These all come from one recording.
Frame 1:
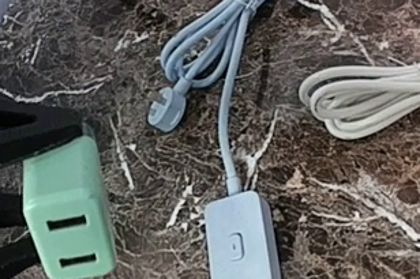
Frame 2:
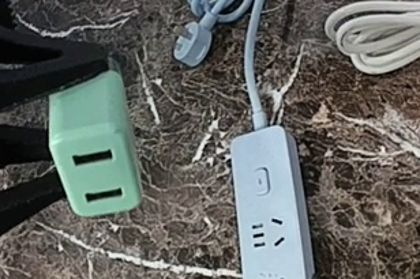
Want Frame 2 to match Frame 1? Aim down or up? up
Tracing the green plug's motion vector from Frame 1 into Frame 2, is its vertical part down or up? up
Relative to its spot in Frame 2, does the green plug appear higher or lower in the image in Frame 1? lower
